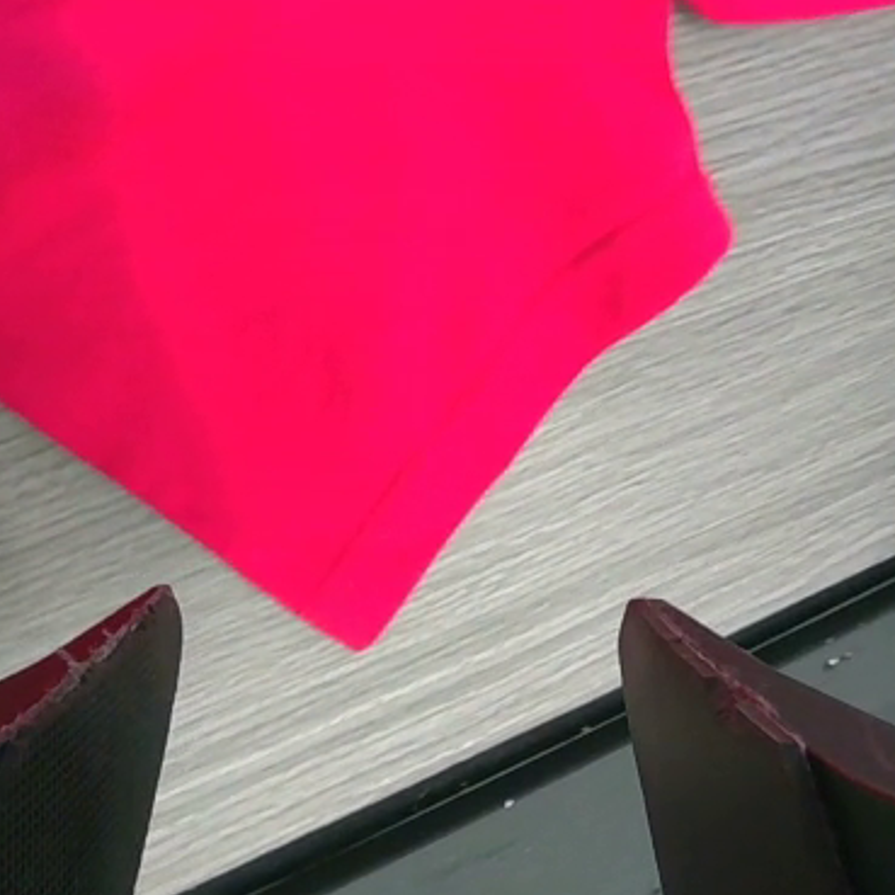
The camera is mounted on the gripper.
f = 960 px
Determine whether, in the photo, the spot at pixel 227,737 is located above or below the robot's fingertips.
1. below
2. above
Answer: 1
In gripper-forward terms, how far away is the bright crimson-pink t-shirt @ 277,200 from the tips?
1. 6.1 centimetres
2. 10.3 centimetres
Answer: 2
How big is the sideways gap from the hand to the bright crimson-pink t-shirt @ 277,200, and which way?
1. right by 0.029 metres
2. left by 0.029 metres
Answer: 2
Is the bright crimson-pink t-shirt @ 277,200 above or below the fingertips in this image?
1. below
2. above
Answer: 2
